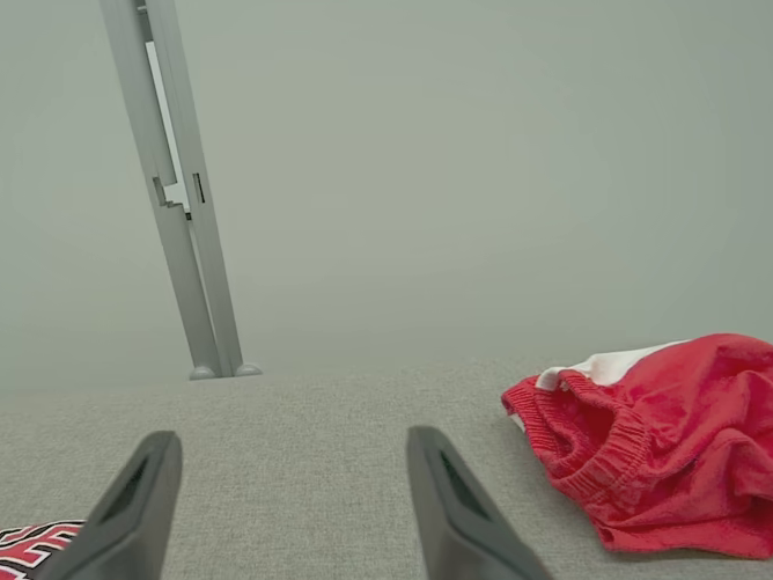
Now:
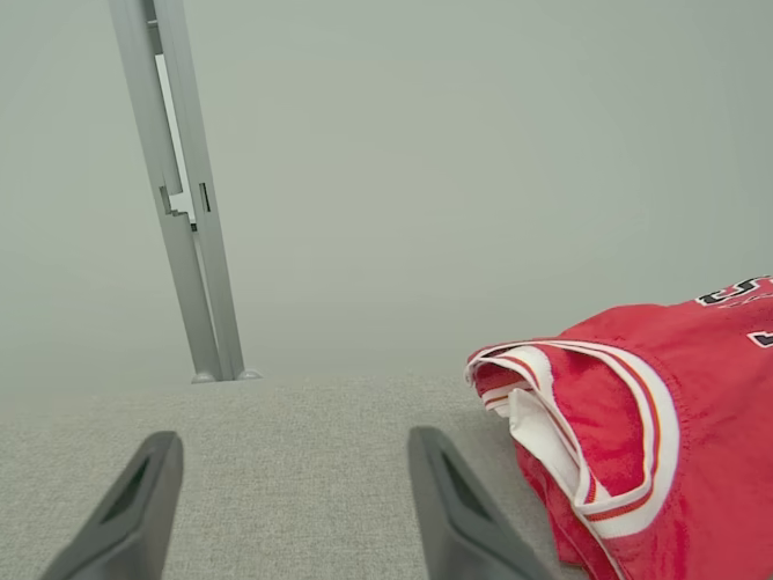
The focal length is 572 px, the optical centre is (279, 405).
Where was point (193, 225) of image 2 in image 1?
[188, 214]
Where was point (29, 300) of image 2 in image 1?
[25, 294]
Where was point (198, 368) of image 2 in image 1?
[196, 361]
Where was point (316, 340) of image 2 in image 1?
[315, 333]
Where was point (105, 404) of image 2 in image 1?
[92, 404]
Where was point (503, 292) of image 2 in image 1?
[507, 282]
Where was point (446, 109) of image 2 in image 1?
[445, 93]
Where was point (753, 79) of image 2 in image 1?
[770, 57]
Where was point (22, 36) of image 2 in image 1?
[9, 25]
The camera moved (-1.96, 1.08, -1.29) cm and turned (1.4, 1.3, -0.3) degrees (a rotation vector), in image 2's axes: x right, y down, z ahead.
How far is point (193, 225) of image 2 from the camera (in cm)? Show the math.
In image 1: (188, 214)
Lens distortion: small
Without the rotation = (188, 214) rotated by (-1.4, -1.3, 0.3) degrees = (176, 228)
Shift in x = 176 - 193 = -17 px
Pixels from centre = 176 - 279 = -103 px
Depth = (focal length · move right - pixels from centre · move ahead) / shift = (572 · (-1.96) - (-103) · (-1.29)) / (-17) = (-1121.12 - 132.87) / (-17) = -1253.99 / (-17) = 73.8 cm
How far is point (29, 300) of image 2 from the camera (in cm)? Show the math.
In image 1: (25, 294)
Lens distortion: small
Without the rotation = (25, 294) rotated by (-1.4, -1.3, 0.3) degrees = (11, 306)
Shift in x = 11 - 29 = -18 px
Pixels from centre = 11 - 279 = -268 px
Depth = (focal length · move right - pixels from centre · move ahead) / shift = (572 · (-1.96) - (-268) · (-1.29)) / (-18) = (-1121.12 - 345.72) / (-18) = -1466.84 / (-18) = 81.5 cm
